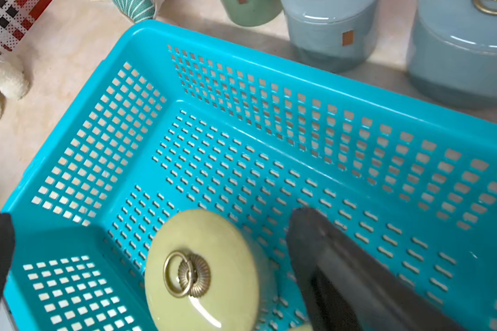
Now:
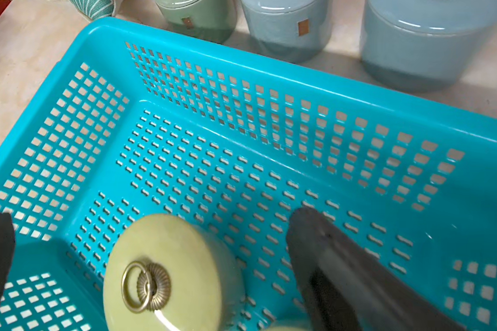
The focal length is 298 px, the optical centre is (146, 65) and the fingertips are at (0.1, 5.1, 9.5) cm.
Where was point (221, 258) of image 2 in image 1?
[257, 256]
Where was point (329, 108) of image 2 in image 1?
[373, 121]
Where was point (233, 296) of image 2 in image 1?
[267, 295]
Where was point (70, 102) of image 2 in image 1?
[112, 99]
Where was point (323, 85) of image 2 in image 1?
[367, 97]
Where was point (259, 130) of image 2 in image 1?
[298, 136]
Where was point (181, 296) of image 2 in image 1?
[220, 287]
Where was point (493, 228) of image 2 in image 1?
out of view
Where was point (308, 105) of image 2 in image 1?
[352, 116]
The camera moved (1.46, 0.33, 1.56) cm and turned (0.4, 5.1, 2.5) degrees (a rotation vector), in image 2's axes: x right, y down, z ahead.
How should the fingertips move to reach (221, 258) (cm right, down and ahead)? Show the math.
Match in image 1: (257, 256)
Lens distortion: small
With the camera's turn undone = (257, 256) rotated by (-0.4, -5.1, -2.5) degrees = (236, 249)
Shift in x = 236 - 221 = 15 px
Pixels from centre = 236 - 146 = 90 px
Depth = (focal length * move right - pixels from centre * move ahead) / shift = (298 * 1.46 - 90 * 1.56) / 15 = (435.08 - 140.4) / 15 = 294.68 / 15 = 19.6 cm
Right of the camera ≈ 5.0 cm
Down from the camera ≈ 11.8 cm
Offset = (right, down, depth) - fingertips = (5.0, 11.8, 19.6) - (0.1, 5.1, 9.5) = (4.9, 6.7, 10.1) cm
Would closing now pinch that exact spot? no
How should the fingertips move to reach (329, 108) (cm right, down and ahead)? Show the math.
Match in image 1: (373, 121)
Lens distortion: small
With the camera's turn undone = (373, 121) rotated by (-0.4, -5.1, -2.5) degrees = (336, 111)
Shift in x = 336 - 329 = 7 px, too small to triangulate
Depth ≈ 19.2 cm
Right of the camera ≈ 11.8 cm
Down from the camera ≈ 2.6 cm
Offset = (right, down, depth) - fingertips = (11.8, 2.6, 19.2) - (0.1, 5.1, 9.5) = (11.7, -2.5, 9.7) cm
Would closing now pinch that exact spot? no
